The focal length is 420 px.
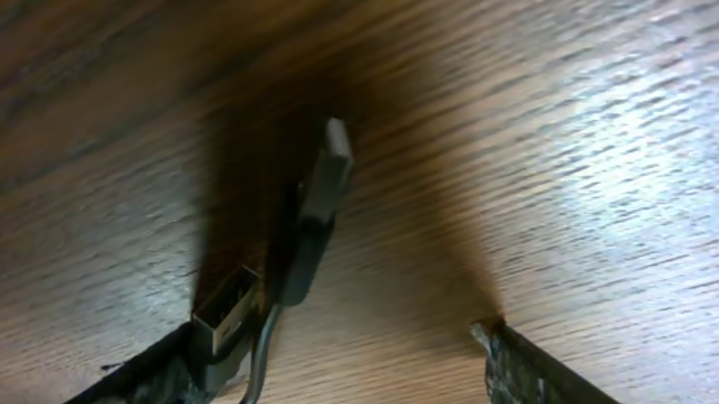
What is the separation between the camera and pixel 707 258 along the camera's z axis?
78 millimetres

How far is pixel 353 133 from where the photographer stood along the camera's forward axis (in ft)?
0.209

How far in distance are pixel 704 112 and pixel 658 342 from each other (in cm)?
5.5

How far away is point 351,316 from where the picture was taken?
3.44 inches

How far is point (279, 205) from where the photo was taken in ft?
0.234

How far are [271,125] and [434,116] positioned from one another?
24mm

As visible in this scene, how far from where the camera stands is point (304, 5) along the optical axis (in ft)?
0.174

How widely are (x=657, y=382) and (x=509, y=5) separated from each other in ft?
0.317

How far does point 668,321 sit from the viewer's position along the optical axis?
0.088 meters

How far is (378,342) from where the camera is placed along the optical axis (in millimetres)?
92

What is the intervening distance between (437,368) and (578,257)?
0.041 m

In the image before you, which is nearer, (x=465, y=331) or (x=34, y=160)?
(x=34, y=160)

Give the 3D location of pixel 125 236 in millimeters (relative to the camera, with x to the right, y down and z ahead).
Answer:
(-42, 6, 75)

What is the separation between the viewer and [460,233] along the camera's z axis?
7.5cm

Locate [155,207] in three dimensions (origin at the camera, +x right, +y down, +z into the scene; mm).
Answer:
(-35, 1, 72)

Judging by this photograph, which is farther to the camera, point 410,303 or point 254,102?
point 410,303

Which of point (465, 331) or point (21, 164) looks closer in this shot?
point (21, 164)

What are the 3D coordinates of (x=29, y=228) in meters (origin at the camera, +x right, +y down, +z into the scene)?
(-0.059, 0.005, 0.074)

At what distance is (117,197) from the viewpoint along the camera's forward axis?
0.231 ft

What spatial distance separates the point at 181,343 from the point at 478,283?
5.8 centimetres
